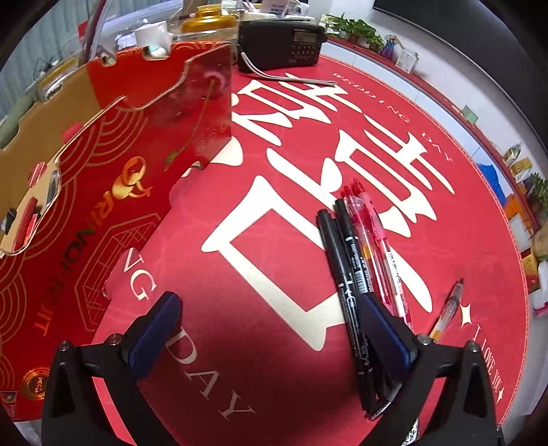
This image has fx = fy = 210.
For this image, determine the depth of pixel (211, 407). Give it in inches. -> 3.4 in
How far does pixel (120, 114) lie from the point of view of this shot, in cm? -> 6.0 cm
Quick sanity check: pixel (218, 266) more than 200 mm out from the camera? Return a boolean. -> false
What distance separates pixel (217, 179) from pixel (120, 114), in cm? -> 9.5 cm
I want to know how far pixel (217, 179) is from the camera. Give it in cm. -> 15.2 cm
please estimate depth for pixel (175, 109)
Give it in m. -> 0.090 m
